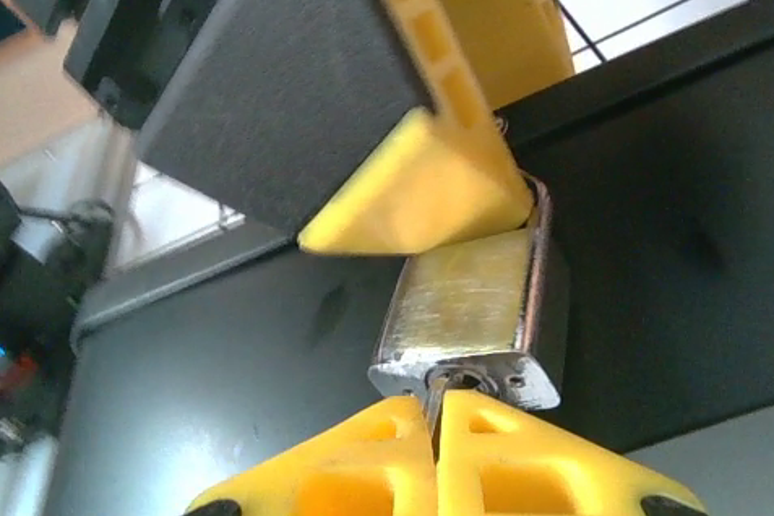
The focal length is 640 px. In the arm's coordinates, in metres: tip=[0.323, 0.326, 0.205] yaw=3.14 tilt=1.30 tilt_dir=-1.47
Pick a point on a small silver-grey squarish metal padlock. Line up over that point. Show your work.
Small silver-grey squarish metal padlock: pixel (473, 294)
Spot straight below the gripper: (470, 473)
Error right in the image ≈ 0.008 m
Error up in the image ≈ 0.021 m
Image right, in the arm's axes = (cos(yaw), sin(yaw)) = (cos(3.14), sin(3.14)) = (-1.000, 0.002)
Image up, in the arm's axes = (-sin(yaw), cos(yaw)) = (-0.002, -1.000)
Move = error right · image right + error up · image up = 0.008 · (-1.000, 0.002) + 0.021 · (-0.002, -1.000) = (-0.008, -0.021) m
Goal = tip + move = (0.323, 0.326) + (-0.008, -0.021) = (0.315, 0.305) m
Distance to move = √((-0.008)² + (-0.021)²) = 0.022 m
Lined up already (within 0.02 m)? 0.022 ≥ 0.02, so no
